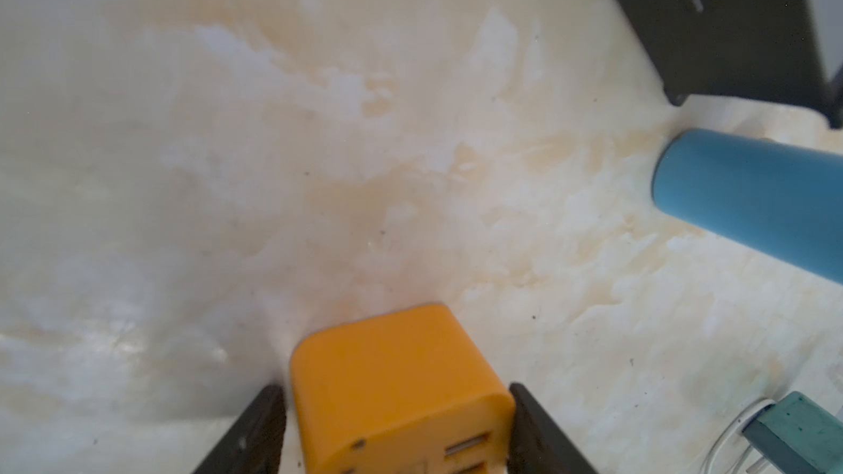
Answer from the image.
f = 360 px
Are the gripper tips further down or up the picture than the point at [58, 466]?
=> The gripper tips are further up in the picture.
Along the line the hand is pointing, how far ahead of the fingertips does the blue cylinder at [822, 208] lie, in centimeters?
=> Something like 1.5 cm.
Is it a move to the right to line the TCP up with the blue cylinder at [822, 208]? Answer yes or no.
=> yes
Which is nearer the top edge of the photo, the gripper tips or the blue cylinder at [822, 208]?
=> The blue cylinder at [822, 208] is closer to the top edge than the gripper tips.
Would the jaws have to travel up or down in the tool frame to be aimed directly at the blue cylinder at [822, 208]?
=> It's up in the gripper's frame.
